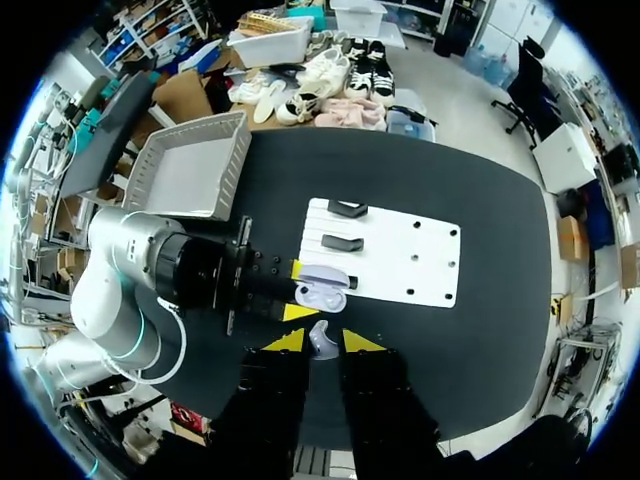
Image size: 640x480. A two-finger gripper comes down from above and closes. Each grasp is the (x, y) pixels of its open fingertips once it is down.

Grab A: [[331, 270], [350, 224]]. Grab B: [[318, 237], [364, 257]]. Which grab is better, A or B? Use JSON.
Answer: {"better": "B", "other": "blocked"}

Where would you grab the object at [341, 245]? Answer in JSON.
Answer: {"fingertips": [[319, 238], [364, 252]]}

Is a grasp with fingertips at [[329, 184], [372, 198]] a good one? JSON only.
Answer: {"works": false, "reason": "misses"}

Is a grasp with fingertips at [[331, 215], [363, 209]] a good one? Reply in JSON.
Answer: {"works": false, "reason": "too_narrow"}

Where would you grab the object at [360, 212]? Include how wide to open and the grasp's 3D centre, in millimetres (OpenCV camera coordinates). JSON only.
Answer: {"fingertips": [[344, 223], [349, 202]], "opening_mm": 41, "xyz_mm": [40, -68, 366]}

